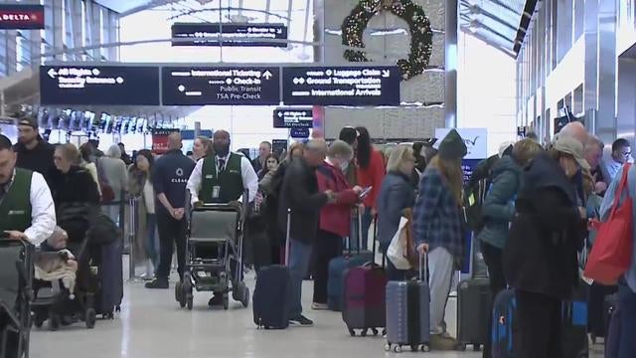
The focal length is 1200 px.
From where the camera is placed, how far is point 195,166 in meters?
12.7

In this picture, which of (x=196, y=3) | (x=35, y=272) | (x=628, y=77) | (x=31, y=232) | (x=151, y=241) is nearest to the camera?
(x=31, y=232)

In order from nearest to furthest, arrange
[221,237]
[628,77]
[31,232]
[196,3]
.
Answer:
[31,232], [221,237], [628,77], [196,3]

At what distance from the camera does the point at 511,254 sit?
21.3ft

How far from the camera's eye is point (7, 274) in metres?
6.61

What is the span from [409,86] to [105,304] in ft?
41.9

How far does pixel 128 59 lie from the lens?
144ft

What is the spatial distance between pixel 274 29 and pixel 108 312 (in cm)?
1499

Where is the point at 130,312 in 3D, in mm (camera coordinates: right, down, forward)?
(-1787, 1275, 11414)

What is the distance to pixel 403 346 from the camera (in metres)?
9.09

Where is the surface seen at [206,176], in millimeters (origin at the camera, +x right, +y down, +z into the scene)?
(-1123, -25, 12016)

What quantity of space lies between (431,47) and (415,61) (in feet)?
1.33

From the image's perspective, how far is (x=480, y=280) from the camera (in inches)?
341

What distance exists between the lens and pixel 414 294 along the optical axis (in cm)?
865

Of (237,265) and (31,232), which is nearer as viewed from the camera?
(31,232)

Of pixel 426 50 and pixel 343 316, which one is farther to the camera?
pixel 426 50

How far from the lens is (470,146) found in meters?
13.9

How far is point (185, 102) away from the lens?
19.0 meters

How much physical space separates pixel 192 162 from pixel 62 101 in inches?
229

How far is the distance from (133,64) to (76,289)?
9.04 metres

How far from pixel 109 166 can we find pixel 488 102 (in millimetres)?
46469

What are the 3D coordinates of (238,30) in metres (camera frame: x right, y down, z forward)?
(-1.61, -3.02, 24.31)

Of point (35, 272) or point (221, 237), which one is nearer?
point (35, 272)
